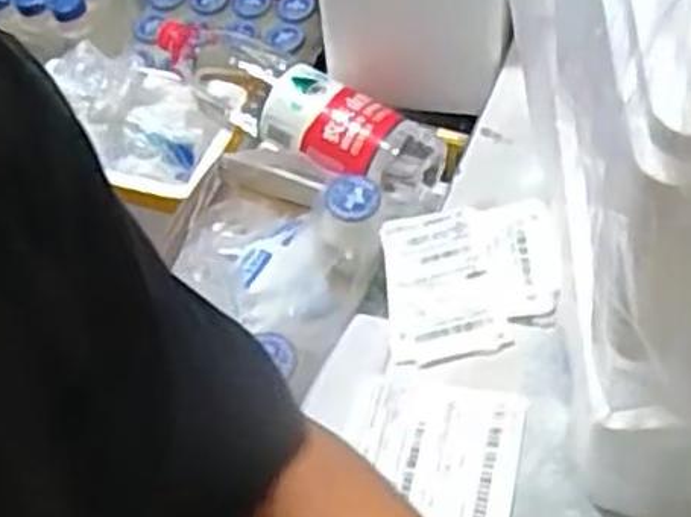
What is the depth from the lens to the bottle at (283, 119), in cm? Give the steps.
Opposite edges: (156, 43), (442, 177)
Actual size parallel to the image plane: about 31.3 cm
Size in the image = sqrt((442 - 156)^2 + (177 - 43)^2) = 316 px
Focal length: about 1020 px
Distance = focal length * actual size / size in the image = 1020 * 31.3 / 316 = 101.0 cm
